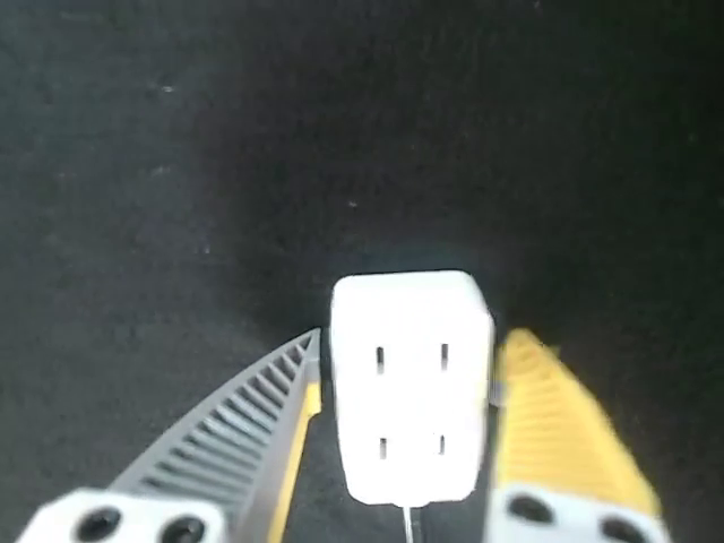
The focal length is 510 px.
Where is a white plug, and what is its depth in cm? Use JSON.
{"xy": [411, 334], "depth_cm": 9.1}
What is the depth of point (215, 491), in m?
0.08
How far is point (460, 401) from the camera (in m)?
0.10
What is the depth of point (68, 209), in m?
0.10
